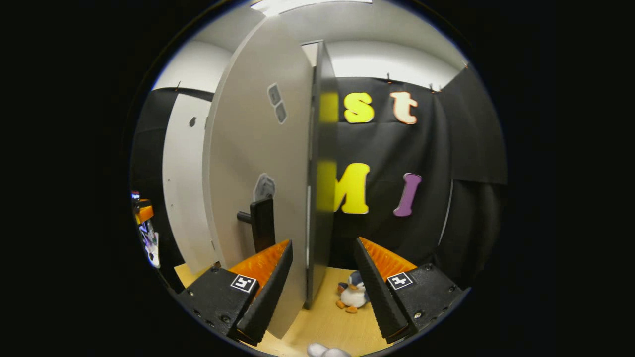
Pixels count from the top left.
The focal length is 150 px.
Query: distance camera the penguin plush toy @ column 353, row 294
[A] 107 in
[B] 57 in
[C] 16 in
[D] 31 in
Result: [C] 16 in
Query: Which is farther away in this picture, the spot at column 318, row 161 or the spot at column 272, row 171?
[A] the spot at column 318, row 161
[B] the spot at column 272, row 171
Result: [A] the spot at column 318, row 161
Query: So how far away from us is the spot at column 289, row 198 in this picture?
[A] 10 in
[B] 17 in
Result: [A] 10 in
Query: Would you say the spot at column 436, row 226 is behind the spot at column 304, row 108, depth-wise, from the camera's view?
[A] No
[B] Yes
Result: [B] Yes
